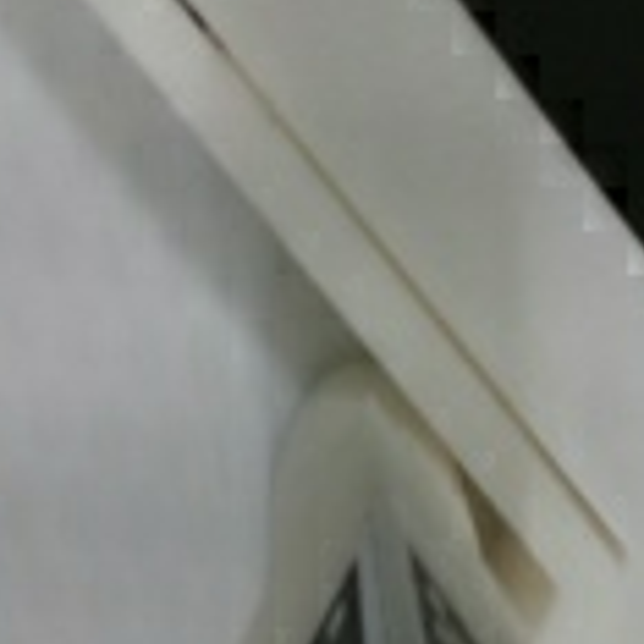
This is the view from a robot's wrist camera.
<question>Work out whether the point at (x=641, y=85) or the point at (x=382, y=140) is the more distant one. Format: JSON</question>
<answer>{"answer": "point at (x=641, y=85)"}</answer>
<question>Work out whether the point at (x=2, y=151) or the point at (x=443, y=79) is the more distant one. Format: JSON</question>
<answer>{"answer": "point at (x=2, y=151)"}</answer>
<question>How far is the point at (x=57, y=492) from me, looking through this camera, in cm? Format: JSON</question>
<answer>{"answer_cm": 14.5}</answer>
